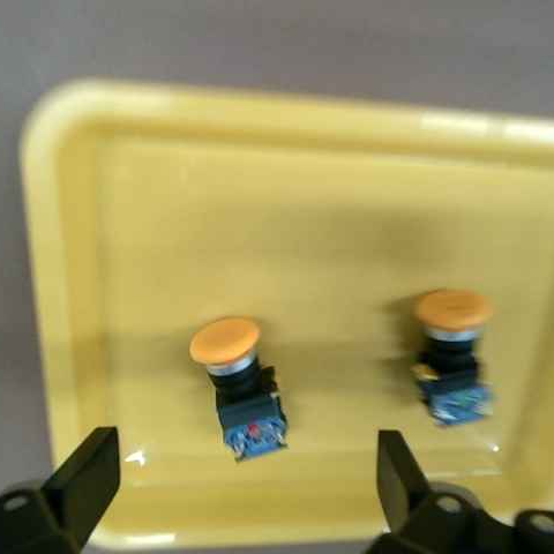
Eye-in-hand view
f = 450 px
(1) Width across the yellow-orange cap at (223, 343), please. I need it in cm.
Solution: 4.0 centimetres
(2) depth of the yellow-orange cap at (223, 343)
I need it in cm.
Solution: 24.2 centimetres
